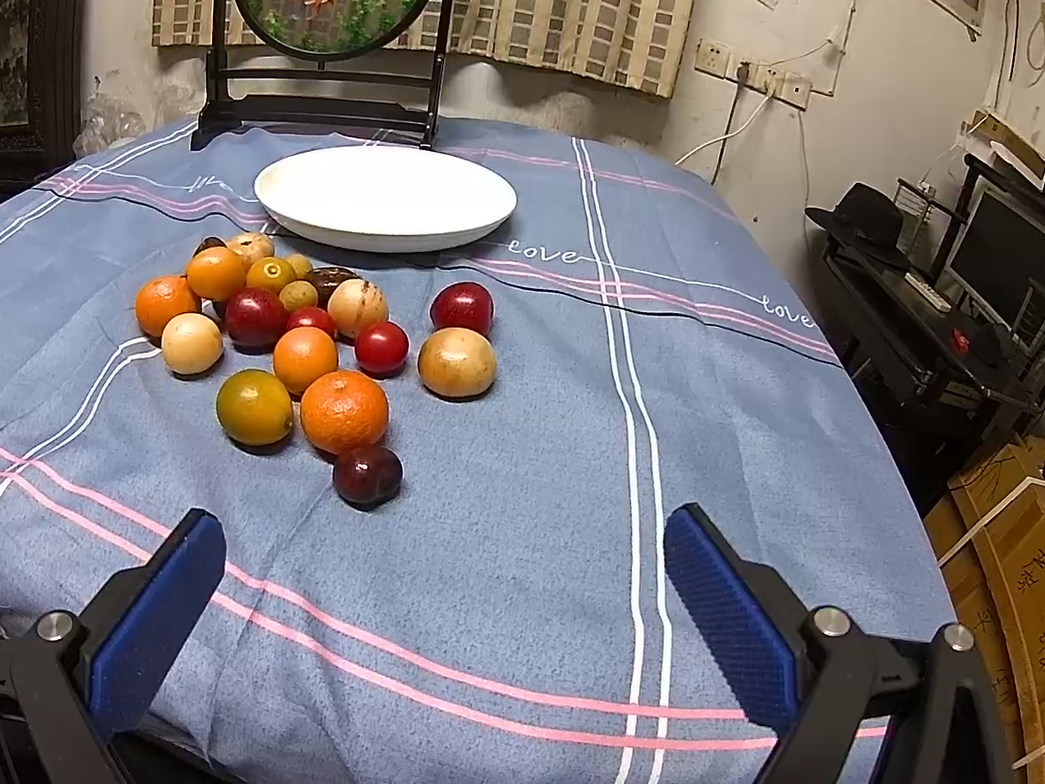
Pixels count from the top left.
is the tan round fruit @ (x=455, y=362) more than 68 millimetres across
(Y/N)
Answer:
N.
Does moving the white plate @ (x=365, y=199) to where the small dark red round plum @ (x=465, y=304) is mean moving it farther from the camera or closer to the camera?
Answer:
Closer.
What depth direction, closer to the camera or farther from it, takes the white plate @ (x=365, y=199) to the tan round fruit @ (x=455, y=362)?
Answer:
Closer.
For the white plate @ (x=365, y=199) to end up horizontally centred in the image, which way sideways does it need to move?
Answer:
Right.
